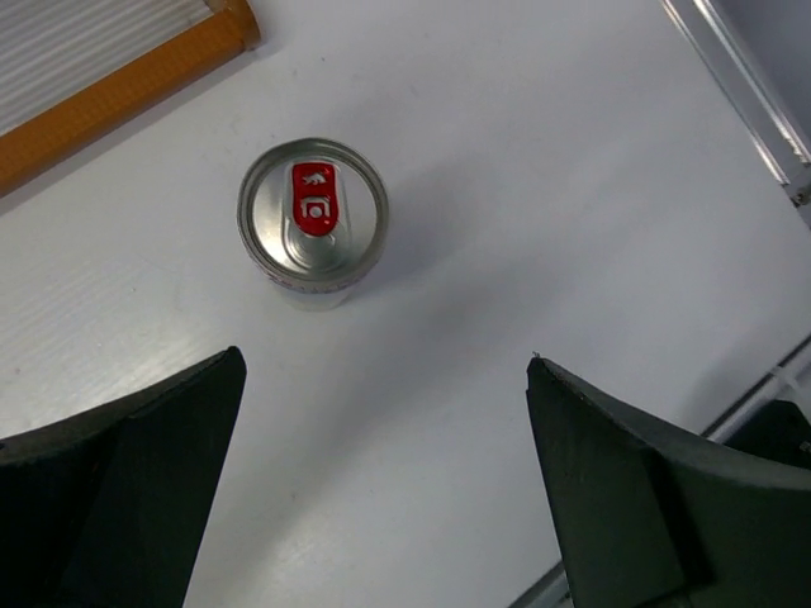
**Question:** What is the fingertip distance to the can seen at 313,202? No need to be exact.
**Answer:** Around 60 millimeters.

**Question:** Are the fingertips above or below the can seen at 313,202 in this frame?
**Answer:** Below.

